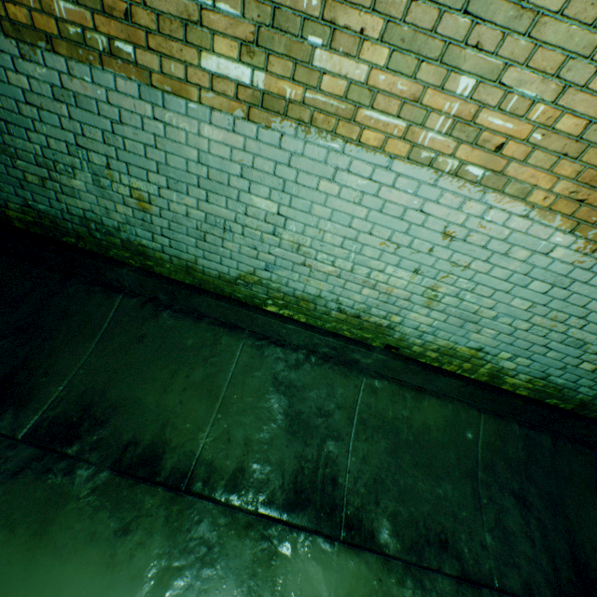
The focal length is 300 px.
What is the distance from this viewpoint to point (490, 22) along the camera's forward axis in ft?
4.47

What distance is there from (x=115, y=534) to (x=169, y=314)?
169 centimetres

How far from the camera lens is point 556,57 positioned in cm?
139

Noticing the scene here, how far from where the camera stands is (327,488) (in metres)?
2.46

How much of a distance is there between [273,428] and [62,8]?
3154 millimetres

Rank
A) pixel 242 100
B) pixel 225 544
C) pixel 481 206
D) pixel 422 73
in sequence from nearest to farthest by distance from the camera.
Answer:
pixel 422 73 → pixel 242 100 → pixel 481 206 → pixel 225 544

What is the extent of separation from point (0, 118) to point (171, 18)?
1.62 m

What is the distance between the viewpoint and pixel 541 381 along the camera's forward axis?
112 inches

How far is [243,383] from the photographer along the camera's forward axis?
9.16 ft

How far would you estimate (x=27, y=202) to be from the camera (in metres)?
2.66

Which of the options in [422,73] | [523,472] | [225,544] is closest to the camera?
[422,73]

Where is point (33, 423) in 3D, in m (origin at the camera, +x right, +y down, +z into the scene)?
(-2.02, 0.95, 2.27)

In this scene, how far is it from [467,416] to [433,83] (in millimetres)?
2877

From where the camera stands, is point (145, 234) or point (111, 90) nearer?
point (111, 90)

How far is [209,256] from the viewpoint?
2.65 meters

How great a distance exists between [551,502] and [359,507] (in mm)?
1935

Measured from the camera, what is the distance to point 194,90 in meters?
1.82

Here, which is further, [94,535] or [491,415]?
[491,415]

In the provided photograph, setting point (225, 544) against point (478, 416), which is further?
point (478, 416)

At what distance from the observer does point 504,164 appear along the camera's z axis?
1745mm

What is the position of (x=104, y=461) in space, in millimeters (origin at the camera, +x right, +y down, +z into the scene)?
(-1441, 1212, 2223)

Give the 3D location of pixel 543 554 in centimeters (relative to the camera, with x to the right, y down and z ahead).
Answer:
(207, 217, 253)

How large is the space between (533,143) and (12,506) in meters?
3.96
